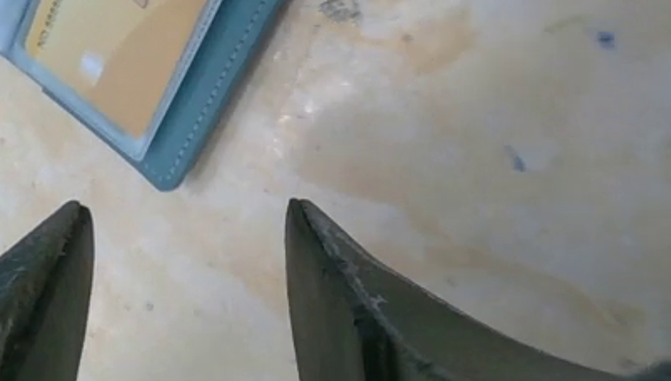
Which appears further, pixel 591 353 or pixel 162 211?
pixel 162 211

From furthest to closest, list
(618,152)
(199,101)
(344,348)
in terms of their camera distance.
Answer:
(199,101)
(618,152)
(344,348)

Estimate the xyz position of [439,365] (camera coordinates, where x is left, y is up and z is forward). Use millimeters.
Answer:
(-10, -17, 76)

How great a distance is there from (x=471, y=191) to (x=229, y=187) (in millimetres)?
68

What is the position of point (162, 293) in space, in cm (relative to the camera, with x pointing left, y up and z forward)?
(5.5, -3.2, 22.7)

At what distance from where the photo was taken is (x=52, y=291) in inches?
4.02

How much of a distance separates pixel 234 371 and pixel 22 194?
94mm

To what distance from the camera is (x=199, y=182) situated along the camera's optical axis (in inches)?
8.41

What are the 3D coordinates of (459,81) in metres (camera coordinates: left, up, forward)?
(-0.030, 0.027, 0.184)

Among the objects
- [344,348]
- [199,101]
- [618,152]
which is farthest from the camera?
[199,101]

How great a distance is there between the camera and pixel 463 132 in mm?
187

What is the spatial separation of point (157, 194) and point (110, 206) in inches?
0.73

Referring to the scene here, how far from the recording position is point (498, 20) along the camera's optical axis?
0.583ft

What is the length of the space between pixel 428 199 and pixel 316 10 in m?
0.06

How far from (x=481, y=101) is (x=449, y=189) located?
0.02 meters

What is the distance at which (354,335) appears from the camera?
90 millimetres

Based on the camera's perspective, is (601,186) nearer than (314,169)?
Yes

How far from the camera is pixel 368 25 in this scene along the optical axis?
0.614 feet

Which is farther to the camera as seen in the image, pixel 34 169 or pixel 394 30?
pixel 34 169

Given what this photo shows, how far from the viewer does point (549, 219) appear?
185 mm

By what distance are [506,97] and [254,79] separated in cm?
6.6

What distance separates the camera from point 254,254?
21.3cm

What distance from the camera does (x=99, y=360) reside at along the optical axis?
241 mm
